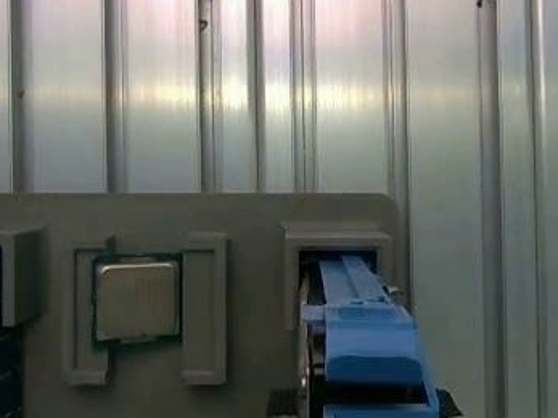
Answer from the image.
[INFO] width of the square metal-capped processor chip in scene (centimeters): 3
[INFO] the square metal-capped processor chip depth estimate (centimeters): 25
